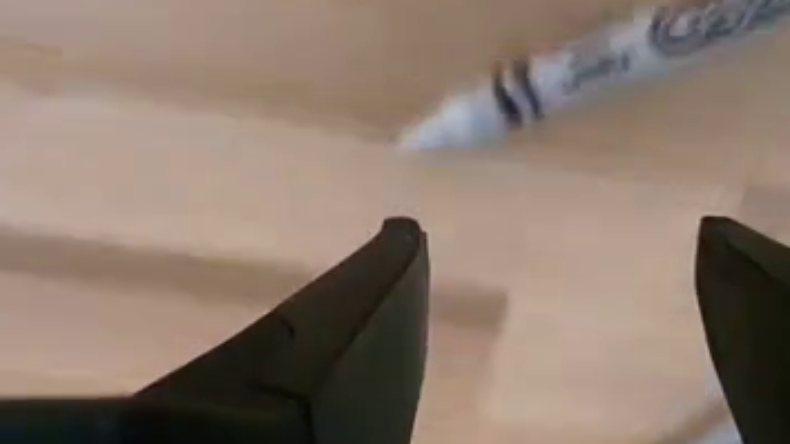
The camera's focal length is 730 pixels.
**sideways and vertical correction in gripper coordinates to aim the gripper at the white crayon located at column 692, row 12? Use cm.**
right 1.9 / up 3.1

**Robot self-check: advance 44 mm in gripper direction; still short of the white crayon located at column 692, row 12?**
nope

